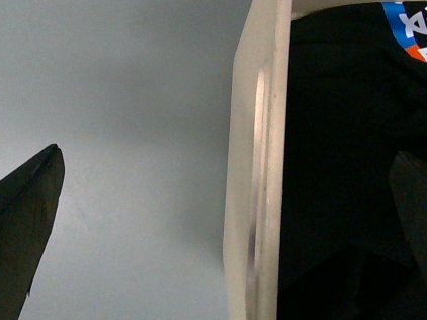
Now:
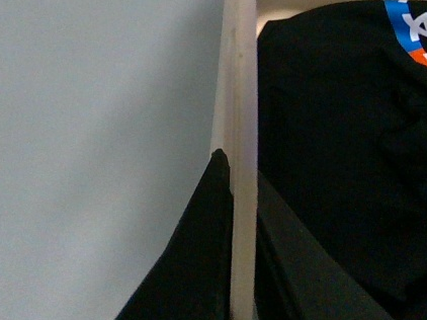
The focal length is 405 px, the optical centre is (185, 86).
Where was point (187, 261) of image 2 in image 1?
on the gripper
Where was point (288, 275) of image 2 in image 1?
on the gripper
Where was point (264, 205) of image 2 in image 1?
on the gripper
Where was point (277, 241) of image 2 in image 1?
on the gripper
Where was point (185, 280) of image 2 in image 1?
on the gripper
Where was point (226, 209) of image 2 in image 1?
on the gripper
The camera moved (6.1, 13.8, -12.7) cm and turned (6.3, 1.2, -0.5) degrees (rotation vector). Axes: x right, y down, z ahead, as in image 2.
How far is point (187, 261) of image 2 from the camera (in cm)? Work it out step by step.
In image 1: it moves with the camera, so can't triangulate
Depth by eye ~ 6.4 cm
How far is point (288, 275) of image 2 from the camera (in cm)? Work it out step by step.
In image 1: it moves with the camera, so can't triangulate
Depth by eye ~ 6.2 cm
